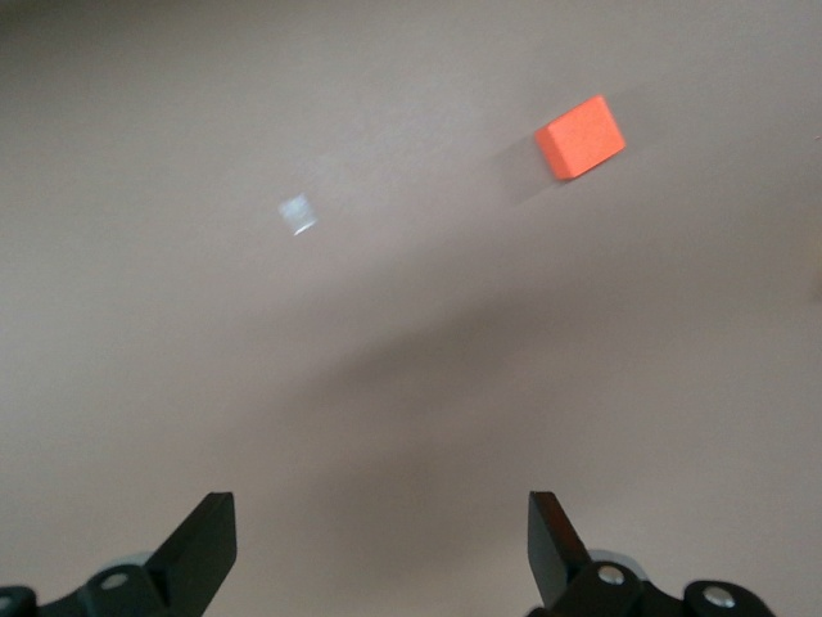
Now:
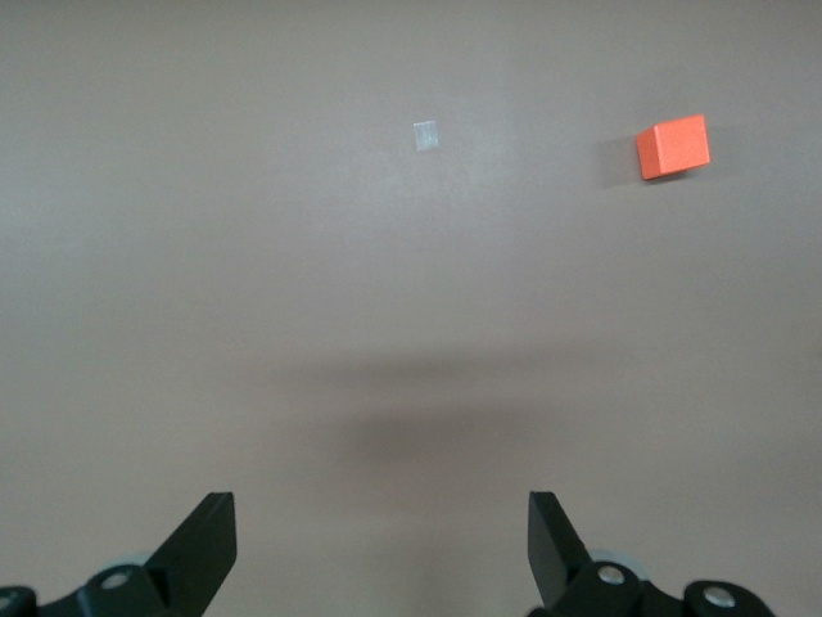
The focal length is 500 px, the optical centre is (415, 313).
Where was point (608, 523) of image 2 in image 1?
[637, 547]
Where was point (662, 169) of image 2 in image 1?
[574, 167]
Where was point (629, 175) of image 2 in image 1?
[541, 179]
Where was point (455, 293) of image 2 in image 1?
[393, 372]
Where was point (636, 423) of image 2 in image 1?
[634, 439]
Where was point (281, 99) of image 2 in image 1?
[121, 228]
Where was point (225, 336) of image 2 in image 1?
[166, 496]
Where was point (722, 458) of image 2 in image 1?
[737, 443]
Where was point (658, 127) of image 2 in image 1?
[555, 123]
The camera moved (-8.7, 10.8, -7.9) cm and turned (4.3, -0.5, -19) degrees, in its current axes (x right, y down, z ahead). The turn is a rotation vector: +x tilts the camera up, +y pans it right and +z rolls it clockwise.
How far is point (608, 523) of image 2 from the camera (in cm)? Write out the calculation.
Same point in image 1: (637, 547)
Lens distortion: small
Corrected for the turn = (637, 547) rotated by (-4.3, 0.5, 19) degrees = (553, 659)
Disparity in y = 659 - 523 = 136 px
Pixels from centre = 659 - 313 = 346 px
Depth = (focal length * move down - pixels from centre * move ahead) / disparity = (500 * 10.8 - 346 * (-7.9)) / 136 = (5400 - (-2733.4)) / 136 = 8133.4 / 136 = 59.8 cm
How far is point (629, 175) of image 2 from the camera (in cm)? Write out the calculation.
Same point in image 1: (541, 179)
Lens distortion: small
Corrected for the turn = (541, 179) rotated by (-4.3, 0.5, 19) degrees = (574, 266)
Disparity in y = 266 - 175 = 91 px
Pixels from centre = 266 - 313 = -47 px
Depth = (focal length * move down - pixels from centre * move ahead) / disparity = (500 * 10.8 - (-47) * (-7.9)) / 91 = (5400 - 371.3) / 91 = 5028.7 / 91 = 55.3 cm
